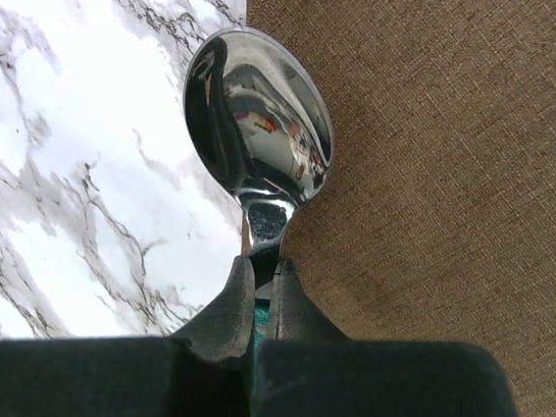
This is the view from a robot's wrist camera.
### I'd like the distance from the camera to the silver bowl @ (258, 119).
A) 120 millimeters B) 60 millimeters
A

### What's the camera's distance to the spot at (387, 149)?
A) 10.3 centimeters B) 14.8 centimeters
B

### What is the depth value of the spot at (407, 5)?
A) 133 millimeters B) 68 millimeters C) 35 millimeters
A

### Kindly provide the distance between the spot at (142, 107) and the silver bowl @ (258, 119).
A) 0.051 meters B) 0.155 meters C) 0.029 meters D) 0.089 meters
D

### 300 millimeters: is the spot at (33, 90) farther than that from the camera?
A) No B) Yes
A

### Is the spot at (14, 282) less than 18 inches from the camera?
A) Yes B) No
A

